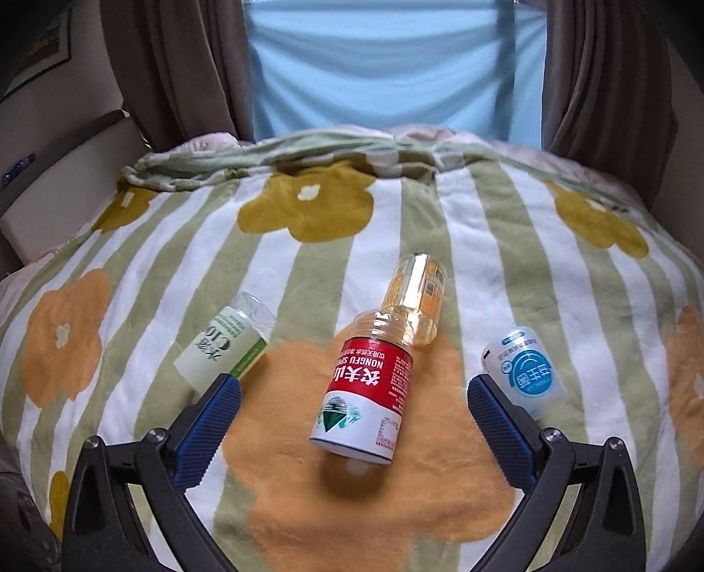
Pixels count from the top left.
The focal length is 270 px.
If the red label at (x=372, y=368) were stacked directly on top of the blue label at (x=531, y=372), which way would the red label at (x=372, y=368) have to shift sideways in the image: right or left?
Right.
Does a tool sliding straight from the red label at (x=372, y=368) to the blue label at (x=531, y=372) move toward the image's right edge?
Yes.
